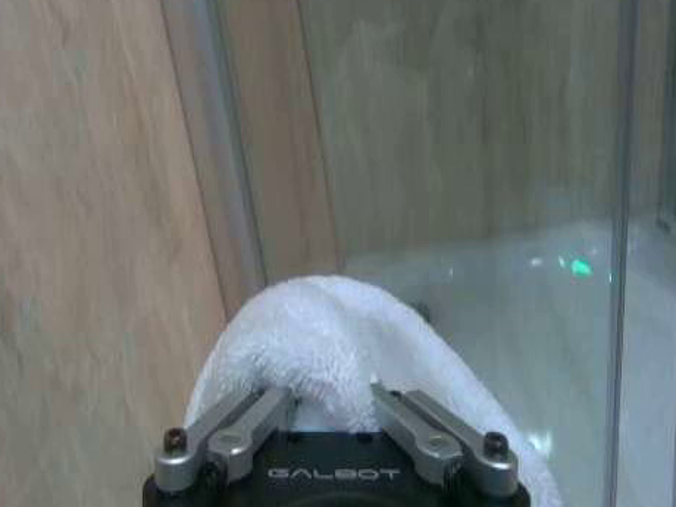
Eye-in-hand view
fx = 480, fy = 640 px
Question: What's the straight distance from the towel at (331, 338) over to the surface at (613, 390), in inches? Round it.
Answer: 18 in

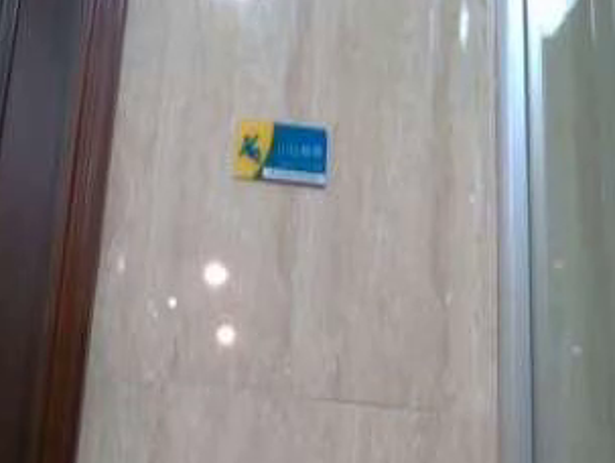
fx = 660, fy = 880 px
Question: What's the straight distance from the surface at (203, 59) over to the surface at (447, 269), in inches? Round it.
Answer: 15 in

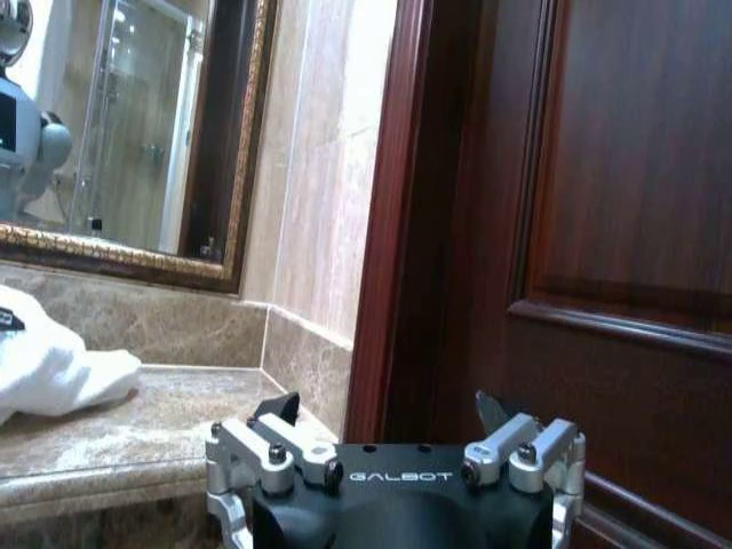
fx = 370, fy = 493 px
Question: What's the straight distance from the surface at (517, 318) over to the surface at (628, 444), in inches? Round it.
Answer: 6 in

